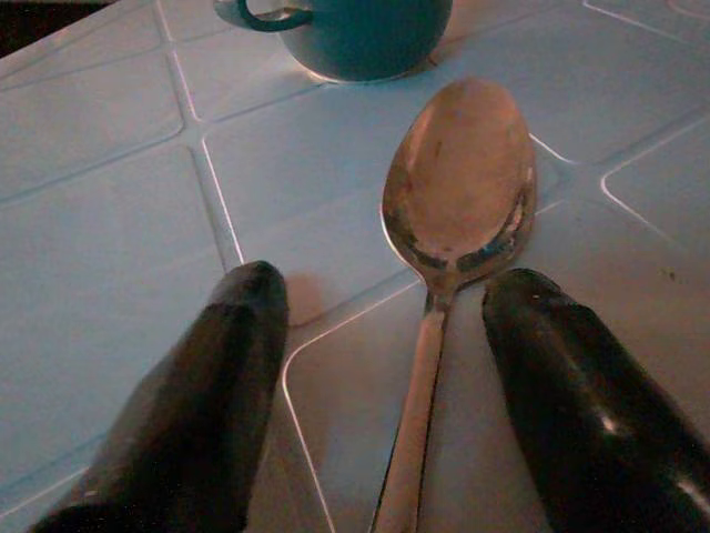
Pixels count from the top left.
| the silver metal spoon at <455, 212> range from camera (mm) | 119 |
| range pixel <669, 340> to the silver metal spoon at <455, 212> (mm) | 57 |
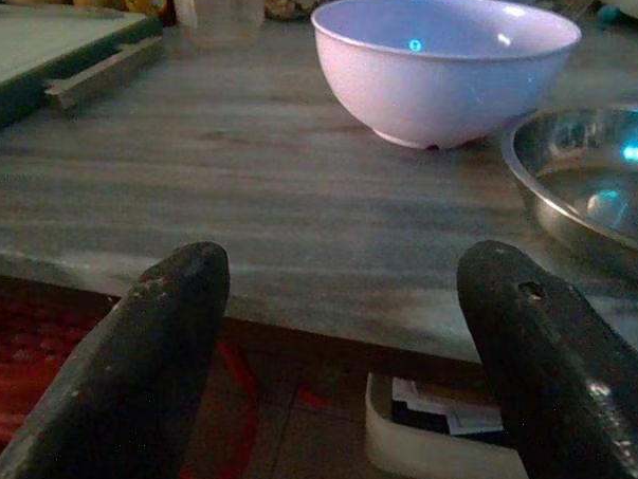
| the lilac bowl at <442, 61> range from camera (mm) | 194 |
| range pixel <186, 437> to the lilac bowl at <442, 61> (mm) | 185 |
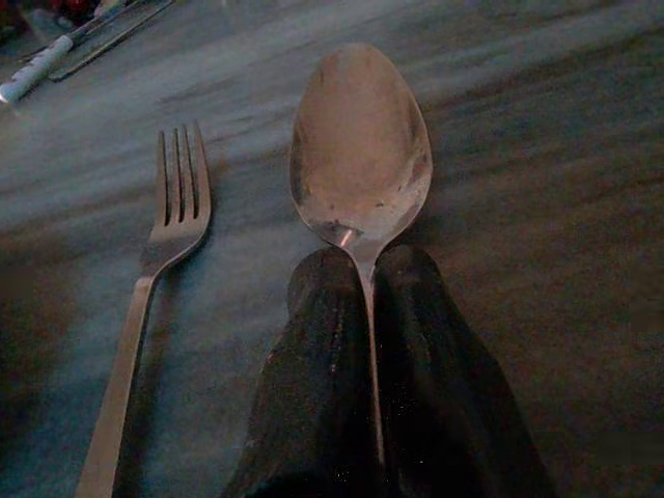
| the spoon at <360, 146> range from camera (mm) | 125 |
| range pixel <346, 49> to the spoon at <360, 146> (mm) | 32 |
